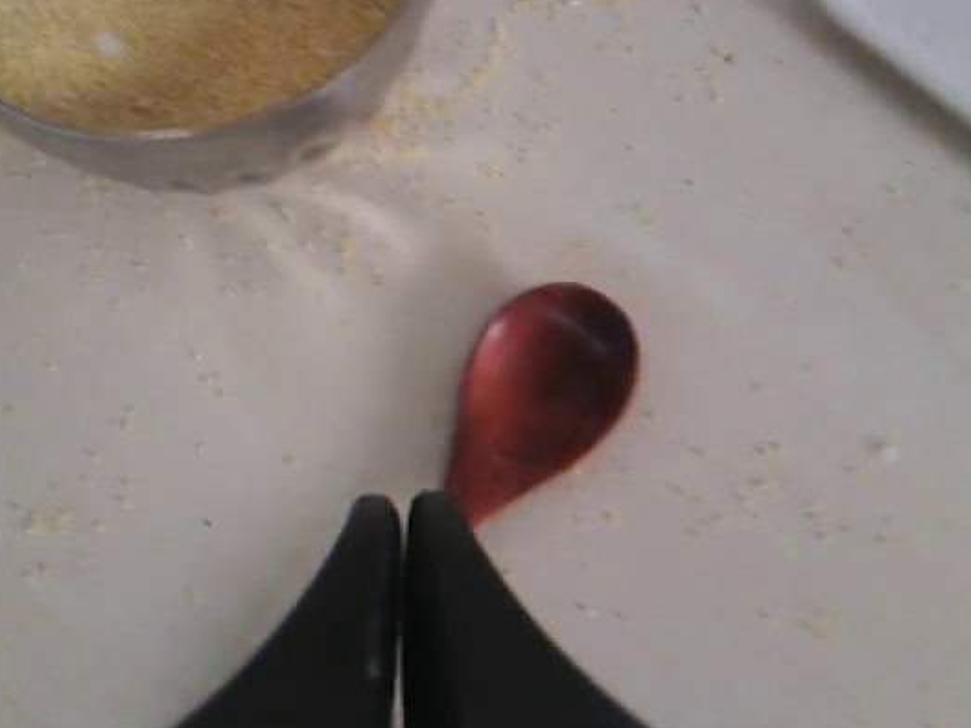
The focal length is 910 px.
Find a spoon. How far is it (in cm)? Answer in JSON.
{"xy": [551, 373], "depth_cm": 25.1}
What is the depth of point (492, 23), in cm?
30.2
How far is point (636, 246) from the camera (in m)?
0.270
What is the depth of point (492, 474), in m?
0.244
